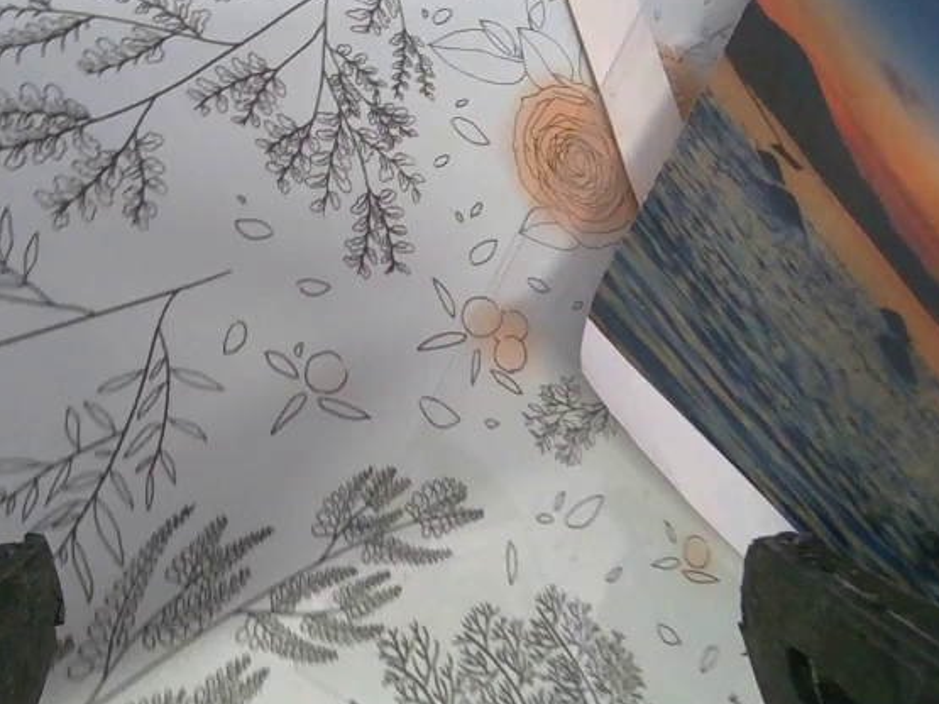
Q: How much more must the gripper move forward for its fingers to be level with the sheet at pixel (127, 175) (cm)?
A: 5.3 centimeters
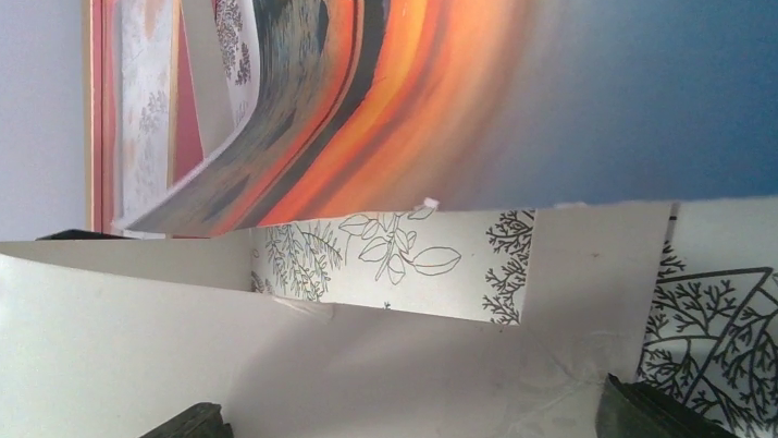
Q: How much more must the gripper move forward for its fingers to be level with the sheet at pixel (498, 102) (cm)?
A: 4.9 centimeters
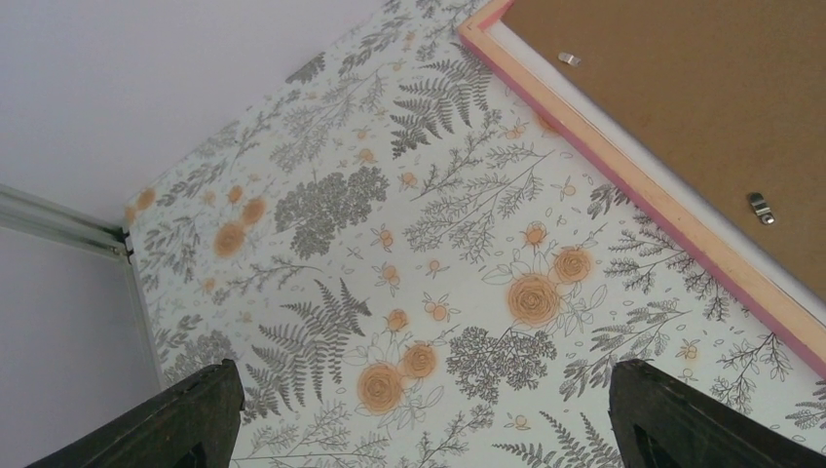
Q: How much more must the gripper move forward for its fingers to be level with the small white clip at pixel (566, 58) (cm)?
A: 35.2 centimeters
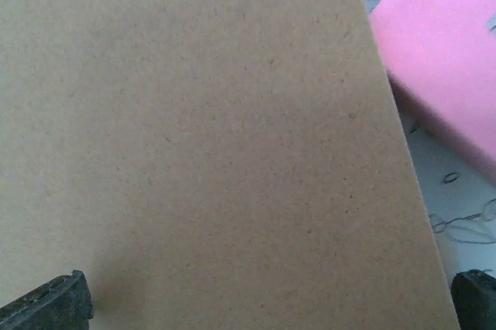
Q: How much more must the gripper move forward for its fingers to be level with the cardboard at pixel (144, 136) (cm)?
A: 1.9 centimeters
